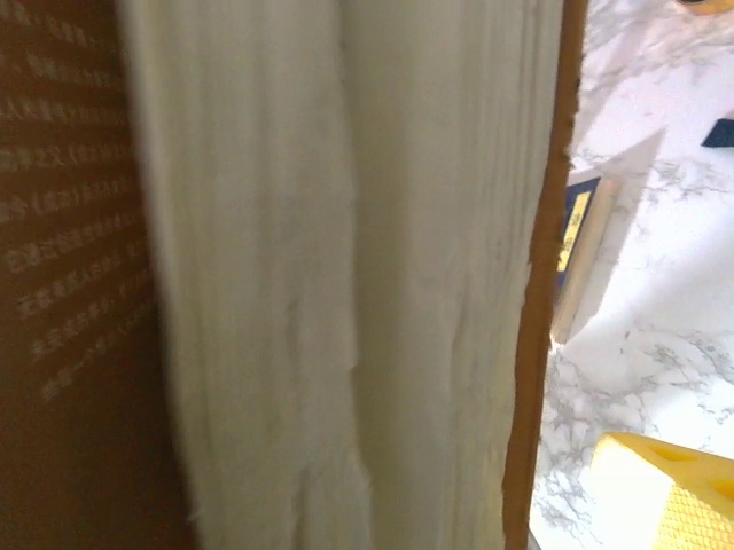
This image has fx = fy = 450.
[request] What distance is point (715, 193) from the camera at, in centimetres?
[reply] Approximately 37.7 centimetres.
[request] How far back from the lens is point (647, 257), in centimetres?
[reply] I'd estimate 42.3 centimetres.
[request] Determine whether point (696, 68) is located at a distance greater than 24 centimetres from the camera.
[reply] yes
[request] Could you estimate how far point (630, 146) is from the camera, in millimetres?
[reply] I'd say 491 millimetres.
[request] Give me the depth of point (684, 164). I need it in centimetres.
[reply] Somewhere near 41.6 centimetres.
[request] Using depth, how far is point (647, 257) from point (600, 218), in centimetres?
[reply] About 8.2 centimetres apart.
